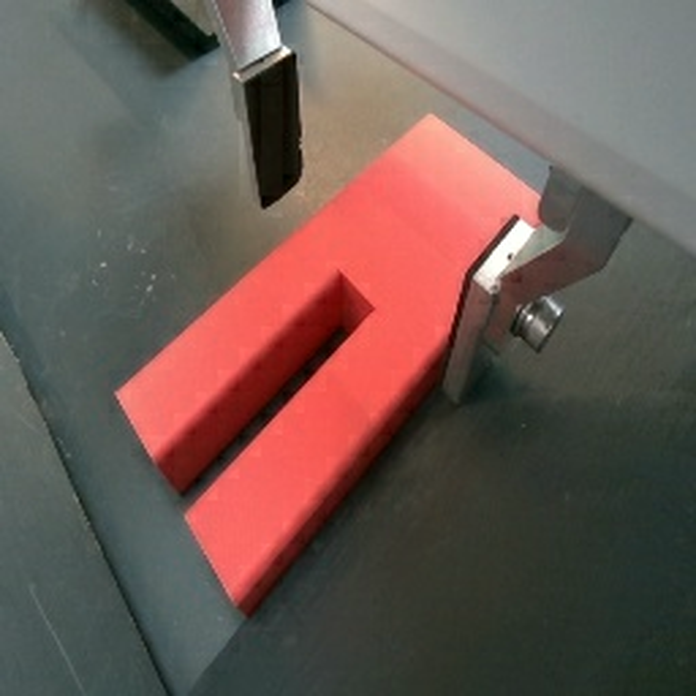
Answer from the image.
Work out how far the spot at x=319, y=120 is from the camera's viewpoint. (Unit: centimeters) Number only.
22
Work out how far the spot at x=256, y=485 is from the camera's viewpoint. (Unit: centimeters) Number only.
12
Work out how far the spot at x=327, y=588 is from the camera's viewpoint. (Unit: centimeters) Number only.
12
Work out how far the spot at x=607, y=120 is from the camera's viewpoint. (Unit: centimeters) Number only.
5
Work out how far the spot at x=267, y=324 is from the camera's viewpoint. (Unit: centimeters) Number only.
14
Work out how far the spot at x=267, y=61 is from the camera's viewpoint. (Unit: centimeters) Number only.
14
